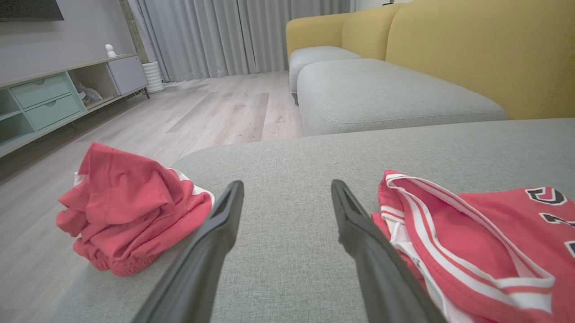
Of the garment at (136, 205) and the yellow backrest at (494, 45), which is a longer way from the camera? My answer is the yellow backrest.
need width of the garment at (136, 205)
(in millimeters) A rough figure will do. Roughly 117 millimetres.
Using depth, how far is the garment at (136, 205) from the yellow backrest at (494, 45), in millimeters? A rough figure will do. Around 1055 millimetres.
